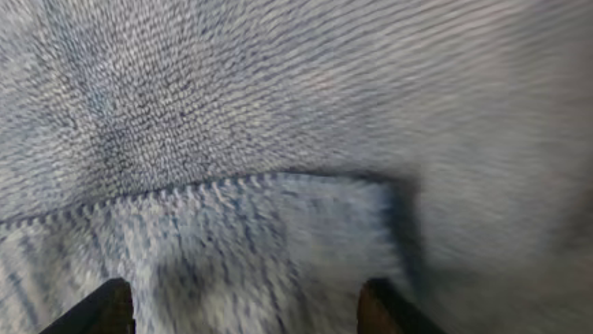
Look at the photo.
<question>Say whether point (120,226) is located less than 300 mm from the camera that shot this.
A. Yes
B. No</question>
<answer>A. Yes</answer>
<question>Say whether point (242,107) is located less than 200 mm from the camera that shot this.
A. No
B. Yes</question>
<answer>B. Yes</answer>
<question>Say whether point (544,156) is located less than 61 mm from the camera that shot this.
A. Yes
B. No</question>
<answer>B. No</answer>
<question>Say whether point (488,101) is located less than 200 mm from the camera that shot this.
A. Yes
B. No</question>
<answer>A. Yes</answer>
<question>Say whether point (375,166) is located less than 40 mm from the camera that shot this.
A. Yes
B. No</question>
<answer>B. No</answer>
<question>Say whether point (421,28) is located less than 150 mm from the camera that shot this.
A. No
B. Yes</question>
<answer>B. Yes</answer>
